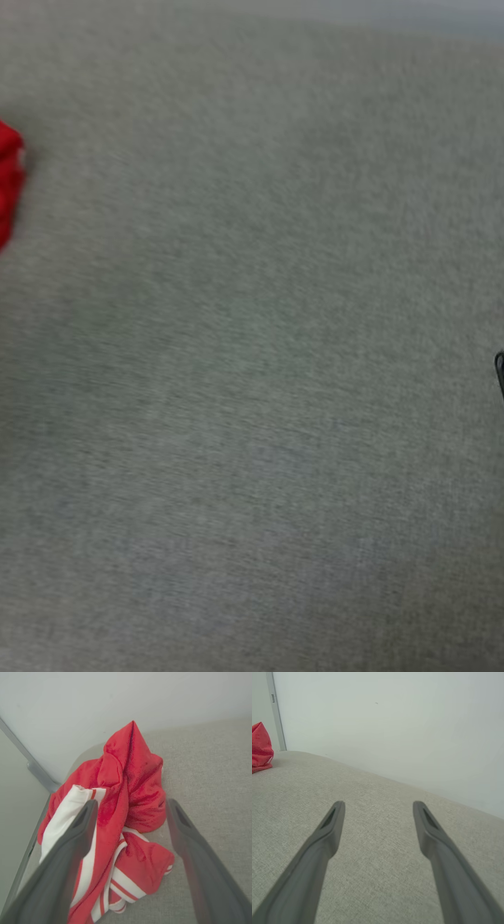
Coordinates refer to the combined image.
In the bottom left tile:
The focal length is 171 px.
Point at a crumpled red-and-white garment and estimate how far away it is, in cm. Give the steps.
Position in the image: (139, 777)
Endpoints: (85, 761), (136, 900)
Apparent span = √((136 - 85)² + (900 - 761)²) = 148 px
Actual span ≈ 18.5 cm
Depth = focal length × actual span / apparent span = 171 × 18.5 / 148 = 21.4 cm
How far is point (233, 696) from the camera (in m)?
0.449
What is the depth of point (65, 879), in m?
0.064
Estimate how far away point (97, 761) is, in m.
0.246
